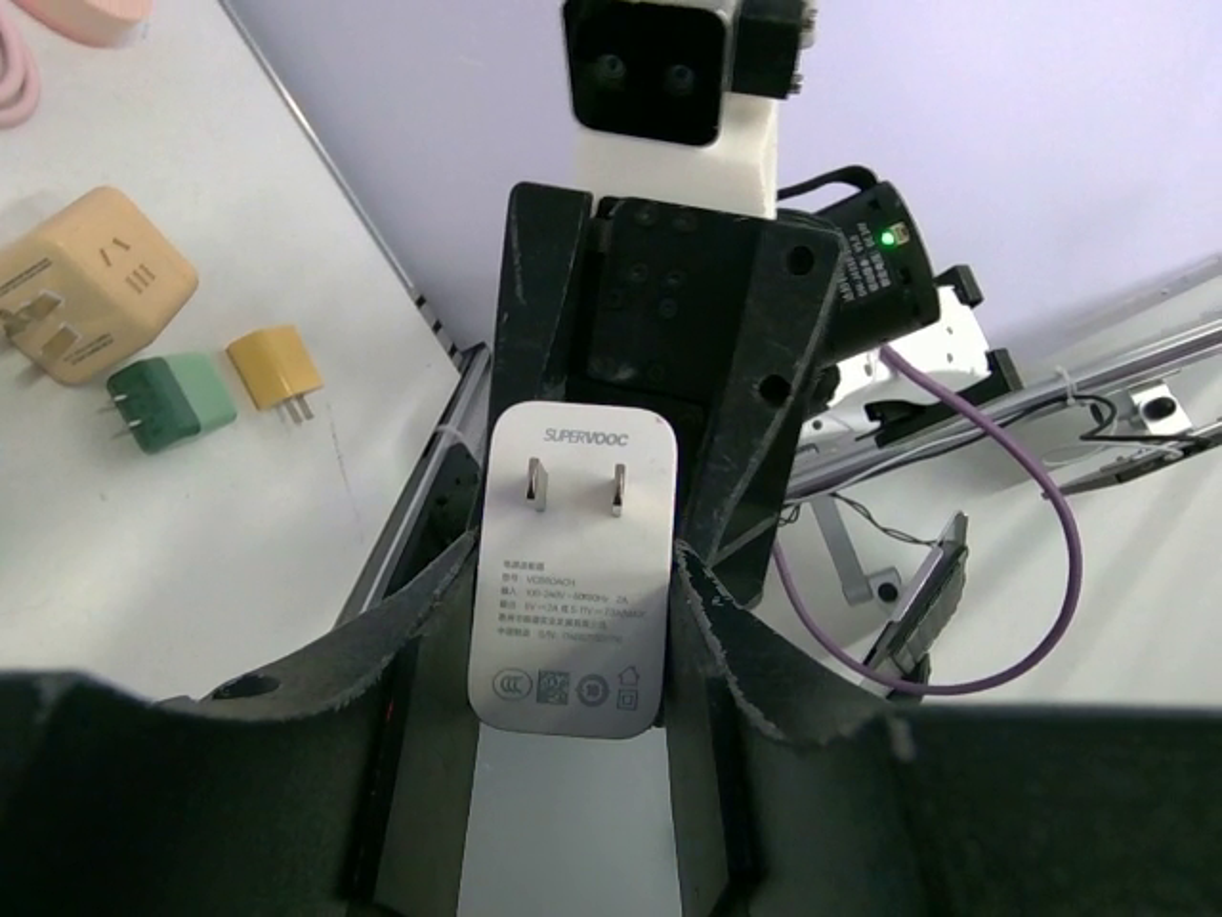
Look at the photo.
**For this photo, is the green plug at (172, 400) or the tan adapter at (96, 281) closer to the camera?**
tan adapter

**How much jaw opening does the white plug block at (579, 497) require? (in mm) Number only.**
31

**Would you say the green plug at (172, 400) is wider than 100 mm? Answer yes or no.**
no

**length the white plug block at (579, 497) please
(in mm) Number only.**
53

